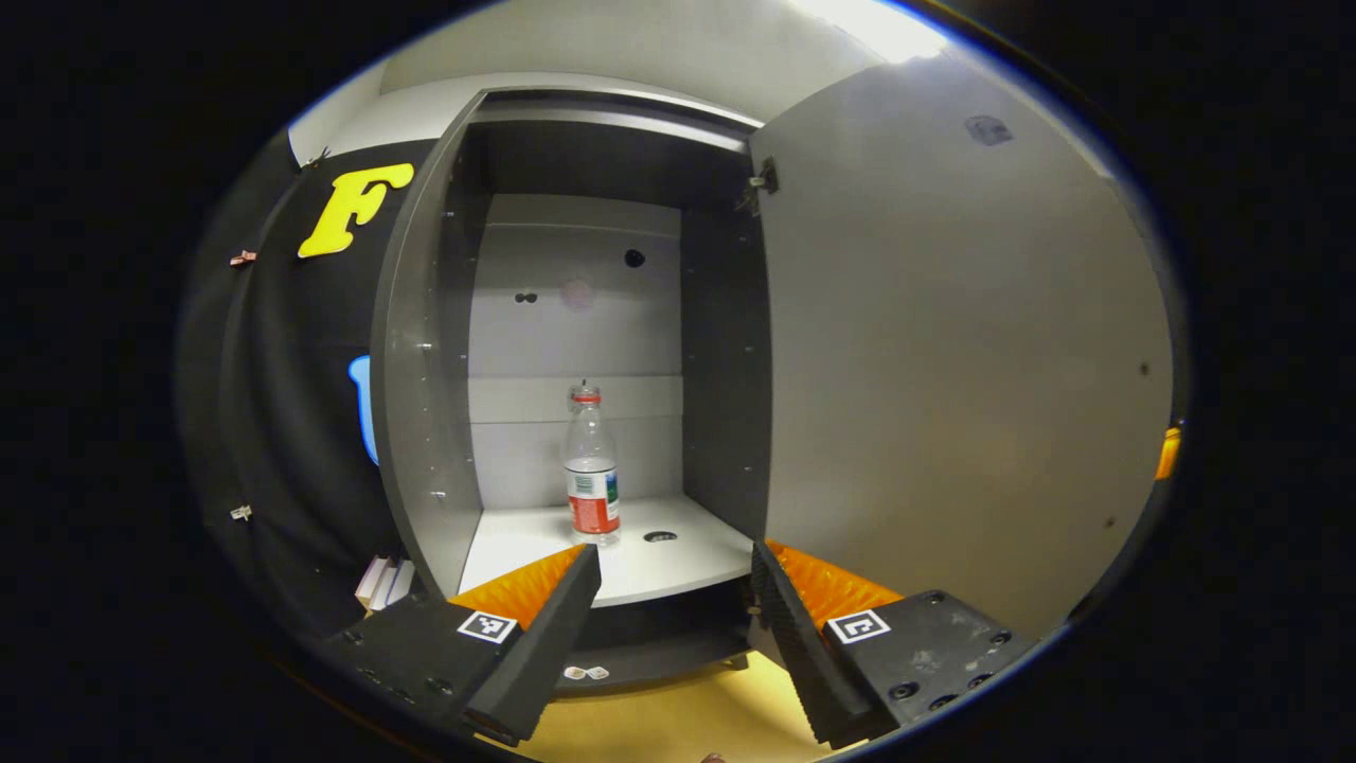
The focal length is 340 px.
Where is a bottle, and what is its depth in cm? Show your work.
Location: (590, 448)
Edges: (564, 464), (616, 461)
Size in pixels = sqrt((616 - 564)**2 + (464 - 461)**2) = 52 px
Actual size ~ 6.1 cm
Depth = focal length * actual size / size in pixels = 340 * 6.1 / 52 = 39.9 cm
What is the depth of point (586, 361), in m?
0.532
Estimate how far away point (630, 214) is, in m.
0.554
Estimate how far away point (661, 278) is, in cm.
57.8
